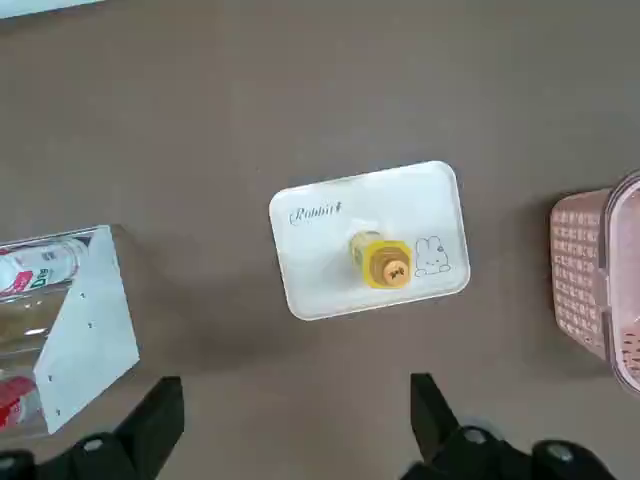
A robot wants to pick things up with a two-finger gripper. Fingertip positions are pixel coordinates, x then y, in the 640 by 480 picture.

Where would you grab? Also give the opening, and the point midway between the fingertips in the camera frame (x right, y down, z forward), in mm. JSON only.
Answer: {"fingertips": [[365, 243], [412, 295]], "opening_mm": 84, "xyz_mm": [80, 34, 456]}

